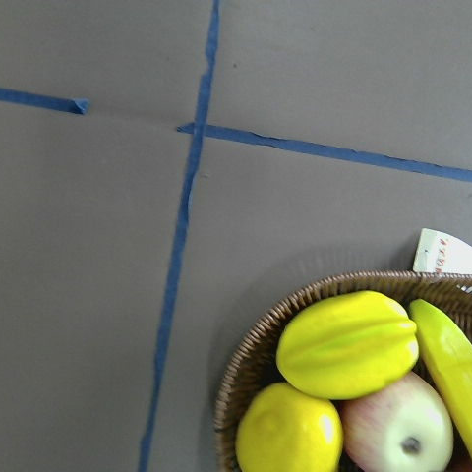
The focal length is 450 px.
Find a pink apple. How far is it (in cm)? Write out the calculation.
Position in the image: (398, 430)
Opposite edges: (343, 430), (450, 418)
Span in the image = sqrt((450 - 343)^2 + (430 - 418)^2) = 108 px
Real span ≈ 7.3 cm
Depth = focal length * real span / span in the image = 450 * 7.3 / 108 = 30.4 cm
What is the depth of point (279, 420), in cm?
30.7
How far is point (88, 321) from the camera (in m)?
0.359
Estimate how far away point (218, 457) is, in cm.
32.5
